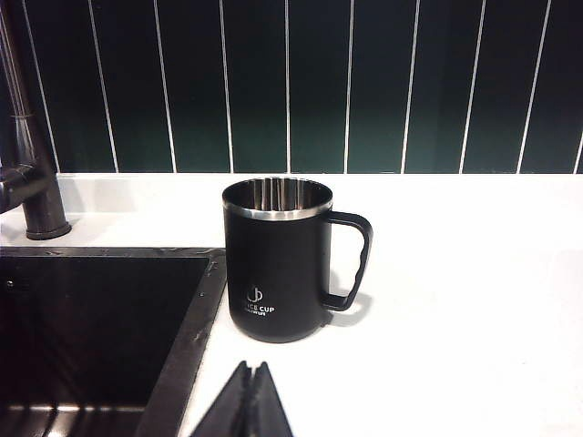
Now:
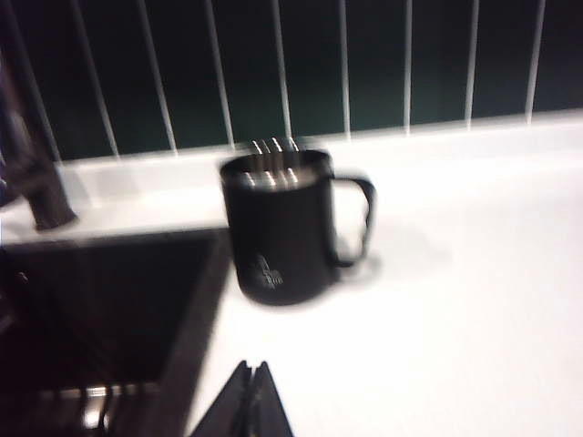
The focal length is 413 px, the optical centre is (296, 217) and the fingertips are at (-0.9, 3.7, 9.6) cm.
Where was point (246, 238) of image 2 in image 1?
[241, 264]
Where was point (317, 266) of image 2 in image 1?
[309, 298]
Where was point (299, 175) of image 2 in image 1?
[299, 205]
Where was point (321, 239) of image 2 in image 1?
[315, 272]
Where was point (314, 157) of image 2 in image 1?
[314, 189]
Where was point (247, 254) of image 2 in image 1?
[241, 281]
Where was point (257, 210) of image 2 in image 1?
[255, 237]
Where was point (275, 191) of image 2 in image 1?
[274, 219]
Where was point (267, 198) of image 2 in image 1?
[266, 226]
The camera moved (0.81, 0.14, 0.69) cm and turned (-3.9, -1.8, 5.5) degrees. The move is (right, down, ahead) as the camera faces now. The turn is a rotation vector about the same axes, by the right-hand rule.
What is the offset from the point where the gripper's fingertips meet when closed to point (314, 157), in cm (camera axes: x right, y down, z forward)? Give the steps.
Same point in image 1: (314, 189)
Lens distortion: small
Corrected for the turn = (314, 189) rotated by (3.9, 1.8, -5.5) degrees = (323, 158)
Disparity in x = 323 - 314 = 9 px, too small to triangulate
Depth by eye: about 32.6 cm
Right of the camera = (x - centre x) * depth / focal length = (314 - 296) * 32.6 / 413 = 1.4 cm
Down from the camera = (y - centre y) * depth / focal length = (157 - 217) * 32.6 / 413 = -4.7 cm
Offset = (right, down, depth) - fingertips = (1.4, -4.7, 32.6) - (-0.9, 3.7, 9.6) = (2.3, -8.4, 23.0) cm
Between the fingers? no
